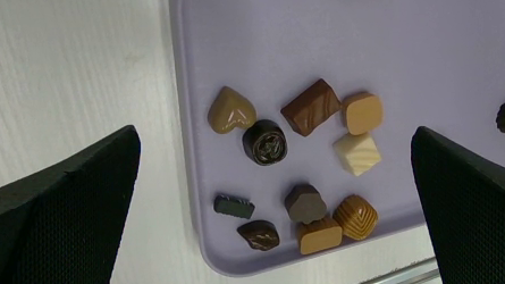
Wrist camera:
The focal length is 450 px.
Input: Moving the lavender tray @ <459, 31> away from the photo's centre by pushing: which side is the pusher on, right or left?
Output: left
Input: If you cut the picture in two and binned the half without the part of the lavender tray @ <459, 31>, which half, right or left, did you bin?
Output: left
